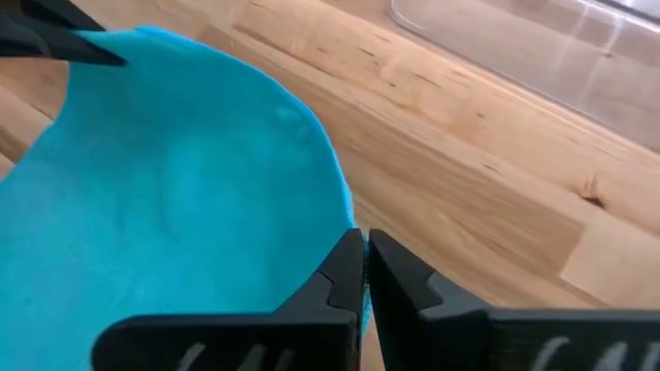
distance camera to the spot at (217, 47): 0.250 m
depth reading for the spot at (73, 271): 0.228 m
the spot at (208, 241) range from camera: 0.220 m
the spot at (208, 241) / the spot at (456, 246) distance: 0.157 m
